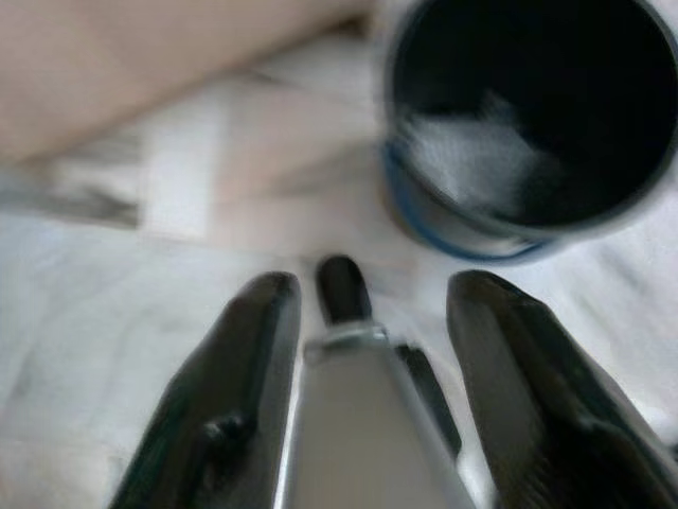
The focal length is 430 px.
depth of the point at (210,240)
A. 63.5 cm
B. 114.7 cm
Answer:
A.
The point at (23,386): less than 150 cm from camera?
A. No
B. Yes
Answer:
B.
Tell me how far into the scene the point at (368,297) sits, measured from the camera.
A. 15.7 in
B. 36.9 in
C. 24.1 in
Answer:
C.
